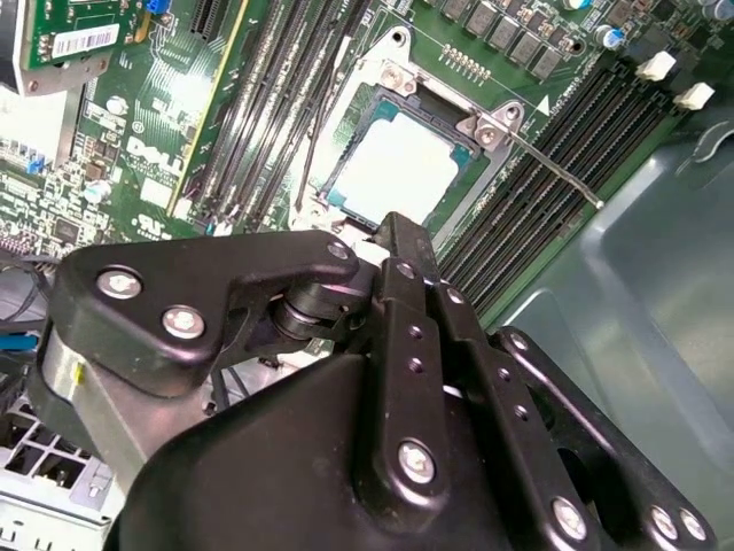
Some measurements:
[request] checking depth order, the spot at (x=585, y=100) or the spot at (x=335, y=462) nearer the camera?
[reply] spot at (x=335, y=462)
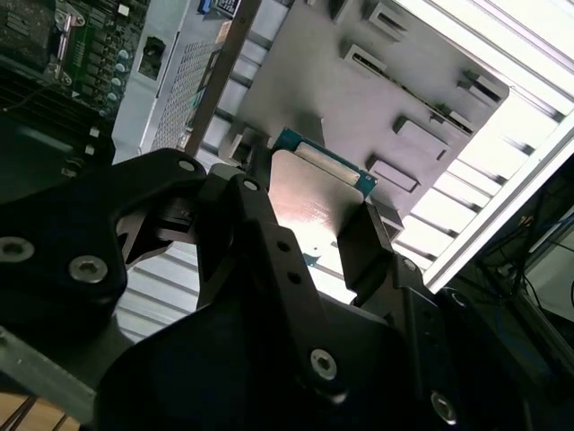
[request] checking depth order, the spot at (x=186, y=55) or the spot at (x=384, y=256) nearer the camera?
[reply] spot at (x=384, y=256)
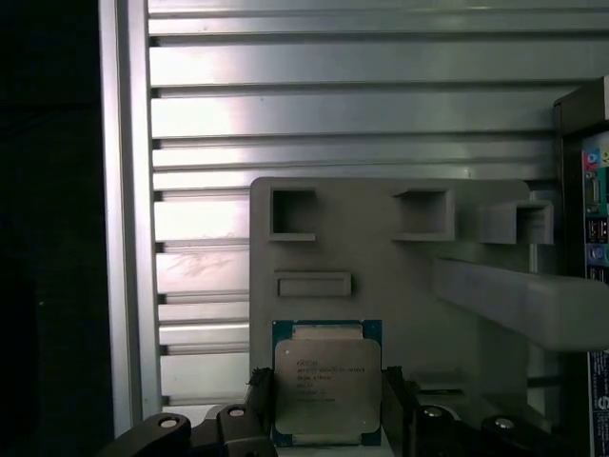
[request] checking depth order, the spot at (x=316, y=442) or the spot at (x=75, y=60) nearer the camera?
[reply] spot at (x=316, y=442)
